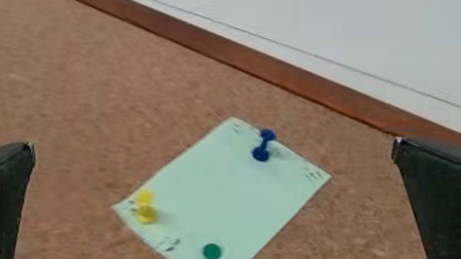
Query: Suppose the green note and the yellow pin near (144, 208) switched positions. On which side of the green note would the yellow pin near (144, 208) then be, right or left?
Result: right
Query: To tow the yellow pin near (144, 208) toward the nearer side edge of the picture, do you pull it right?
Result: no
